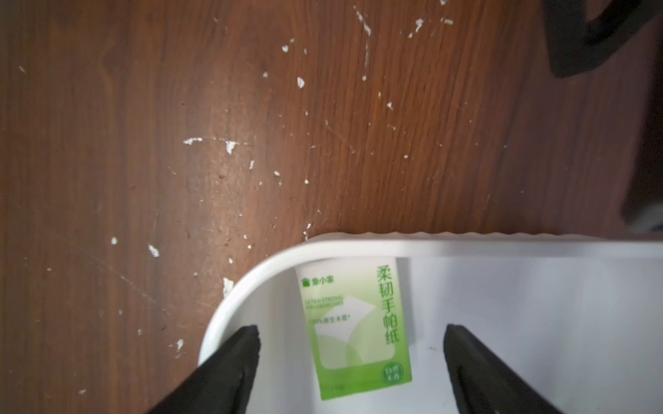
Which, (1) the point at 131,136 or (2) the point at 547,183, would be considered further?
(2) the point at 547,183

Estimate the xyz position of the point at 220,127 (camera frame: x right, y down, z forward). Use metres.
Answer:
(-0.068, -0.044, 0.135)

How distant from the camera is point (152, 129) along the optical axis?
0.13 metres

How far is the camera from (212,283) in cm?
14.4

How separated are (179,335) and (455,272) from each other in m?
0.18

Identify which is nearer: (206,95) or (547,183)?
(206,95)

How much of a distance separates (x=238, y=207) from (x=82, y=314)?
0.11 metres

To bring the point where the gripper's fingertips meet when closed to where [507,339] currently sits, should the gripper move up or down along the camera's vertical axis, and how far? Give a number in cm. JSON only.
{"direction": "down", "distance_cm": 3.3}

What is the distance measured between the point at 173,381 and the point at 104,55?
18.4cm

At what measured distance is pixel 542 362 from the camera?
16.1cm

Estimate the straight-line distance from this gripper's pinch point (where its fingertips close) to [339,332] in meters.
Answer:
0.03

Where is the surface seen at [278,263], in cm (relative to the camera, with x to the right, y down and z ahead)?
(-2.3, 2.0, 9.0)

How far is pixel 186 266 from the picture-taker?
0.14 metres

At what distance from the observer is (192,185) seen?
13.7cm

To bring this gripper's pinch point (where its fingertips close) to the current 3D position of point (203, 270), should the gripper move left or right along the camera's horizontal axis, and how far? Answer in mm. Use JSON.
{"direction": "left", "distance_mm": 87}

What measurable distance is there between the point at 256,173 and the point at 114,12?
0.352 ft

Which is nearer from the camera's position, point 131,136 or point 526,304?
point 131,136

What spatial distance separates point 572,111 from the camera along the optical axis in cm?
15.1

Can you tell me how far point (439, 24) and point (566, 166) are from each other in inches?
4.74

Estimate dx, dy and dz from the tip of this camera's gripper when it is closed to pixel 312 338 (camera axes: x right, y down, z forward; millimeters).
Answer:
(-18, 12, 26)

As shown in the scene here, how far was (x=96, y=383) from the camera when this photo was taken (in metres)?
0.14

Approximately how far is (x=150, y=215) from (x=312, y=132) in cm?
10.7

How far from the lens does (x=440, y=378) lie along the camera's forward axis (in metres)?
0.16

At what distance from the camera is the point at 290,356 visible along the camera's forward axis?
141 mm

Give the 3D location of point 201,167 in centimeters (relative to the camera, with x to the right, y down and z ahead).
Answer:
(-8.0, -2.2, 13.7)
